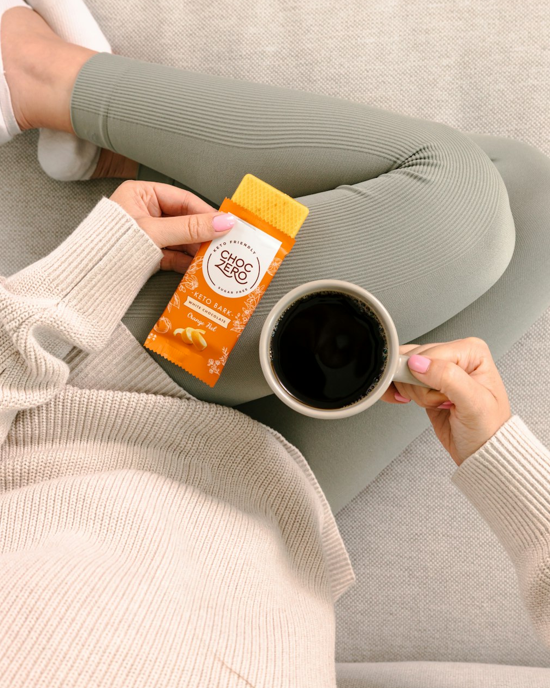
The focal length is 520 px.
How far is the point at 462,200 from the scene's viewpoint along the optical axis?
2.19 feet

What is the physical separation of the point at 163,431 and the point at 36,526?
0.18 m

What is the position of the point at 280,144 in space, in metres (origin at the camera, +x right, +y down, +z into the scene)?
(0.01, -0.26, 0.68)

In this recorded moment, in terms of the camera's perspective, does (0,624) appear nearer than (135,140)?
Yes

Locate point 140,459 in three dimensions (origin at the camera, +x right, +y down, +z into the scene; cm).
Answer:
(-16, 14, 62)

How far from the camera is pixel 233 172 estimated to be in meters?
0.70

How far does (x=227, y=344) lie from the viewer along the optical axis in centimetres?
61

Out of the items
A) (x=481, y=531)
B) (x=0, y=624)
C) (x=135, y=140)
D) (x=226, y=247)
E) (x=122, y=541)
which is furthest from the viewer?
(x=481, y=531)

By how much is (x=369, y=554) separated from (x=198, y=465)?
1.46ft

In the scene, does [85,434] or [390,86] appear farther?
[390,86]

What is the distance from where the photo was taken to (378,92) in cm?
95

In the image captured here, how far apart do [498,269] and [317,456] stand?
0.36 meters

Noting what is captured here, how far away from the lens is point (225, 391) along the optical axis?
66 centimetres

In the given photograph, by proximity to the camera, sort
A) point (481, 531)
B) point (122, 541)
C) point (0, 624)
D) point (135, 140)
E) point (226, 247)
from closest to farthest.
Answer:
point (0, 624) < point (122, 541) < point (226, 247) < point (135, 140) < point (481, 531)

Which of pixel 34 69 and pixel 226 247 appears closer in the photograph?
pixel 226 247

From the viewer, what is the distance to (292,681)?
0.46 m

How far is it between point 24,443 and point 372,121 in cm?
61

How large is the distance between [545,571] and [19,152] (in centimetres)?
102

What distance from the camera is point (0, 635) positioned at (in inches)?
15.4

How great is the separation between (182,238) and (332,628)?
0.48 m

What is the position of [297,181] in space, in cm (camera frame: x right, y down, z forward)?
(3, -22, 70)

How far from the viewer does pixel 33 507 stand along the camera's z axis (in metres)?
0.52

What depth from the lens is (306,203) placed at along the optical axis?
2.12ft
